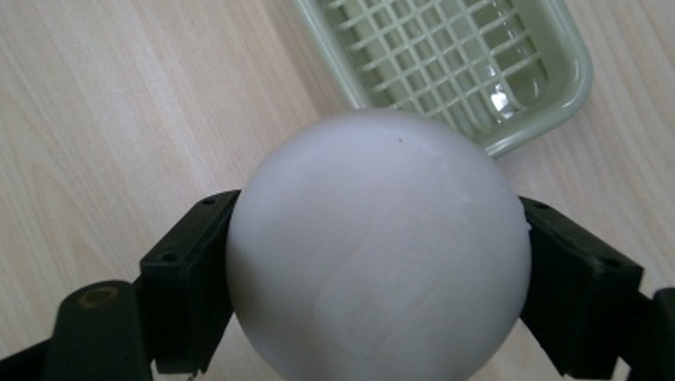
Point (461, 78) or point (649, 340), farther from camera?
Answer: I'd go with point (461, 78).
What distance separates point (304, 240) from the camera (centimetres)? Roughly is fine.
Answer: 7 centimetres, roughly.
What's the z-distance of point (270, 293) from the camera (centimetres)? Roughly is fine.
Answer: The camera is 7 centimetres from point (270, 293).
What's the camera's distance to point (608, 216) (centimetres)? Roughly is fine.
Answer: Somewhere near 17 centimetres.
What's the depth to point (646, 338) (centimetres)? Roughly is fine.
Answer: I'd estimate 6 centimetres.
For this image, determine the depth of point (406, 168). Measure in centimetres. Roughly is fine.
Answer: It's roughly 7 centimetres from the lens.
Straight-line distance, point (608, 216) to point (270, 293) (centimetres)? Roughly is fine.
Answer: The distance is about 17 centimetres.
